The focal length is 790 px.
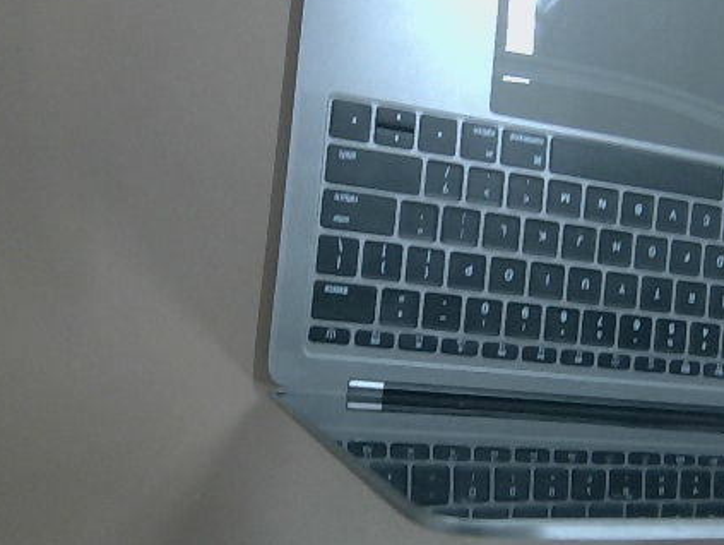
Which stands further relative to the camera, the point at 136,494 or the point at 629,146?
the point at 629,146

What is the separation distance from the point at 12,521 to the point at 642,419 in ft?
0.880

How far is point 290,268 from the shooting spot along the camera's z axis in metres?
0.329

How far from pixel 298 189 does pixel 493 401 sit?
0.125 metres

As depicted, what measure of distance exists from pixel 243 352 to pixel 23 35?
151 millimetres

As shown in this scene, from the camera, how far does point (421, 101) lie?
0.346 metres

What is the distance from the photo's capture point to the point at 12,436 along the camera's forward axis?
31.2cm

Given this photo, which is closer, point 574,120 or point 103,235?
point 103,235

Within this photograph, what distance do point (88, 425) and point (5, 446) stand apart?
0.030 meters

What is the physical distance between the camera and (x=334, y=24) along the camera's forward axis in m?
0.344

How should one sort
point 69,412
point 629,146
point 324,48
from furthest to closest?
point 629,146, point 324,48, point 69,412

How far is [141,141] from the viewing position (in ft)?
1.081

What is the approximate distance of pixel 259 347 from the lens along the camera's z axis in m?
0.335

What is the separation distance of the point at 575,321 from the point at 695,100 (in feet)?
0.417

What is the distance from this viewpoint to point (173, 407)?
32.7 cm

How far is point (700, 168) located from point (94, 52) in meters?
0.277

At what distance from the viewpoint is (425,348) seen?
1.107ft

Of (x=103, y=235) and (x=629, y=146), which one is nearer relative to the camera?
(x=103, y=235)

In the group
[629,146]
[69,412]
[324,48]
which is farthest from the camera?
[629,146]

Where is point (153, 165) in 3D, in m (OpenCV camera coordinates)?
(-0.084, -0.043, 0.330)

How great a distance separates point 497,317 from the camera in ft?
1.134

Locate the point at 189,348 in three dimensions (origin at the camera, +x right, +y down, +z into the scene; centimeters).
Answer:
(-7.0, 3.1, 32.9)

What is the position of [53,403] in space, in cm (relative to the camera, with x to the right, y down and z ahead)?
(-11.9, 5.1, 31.6)
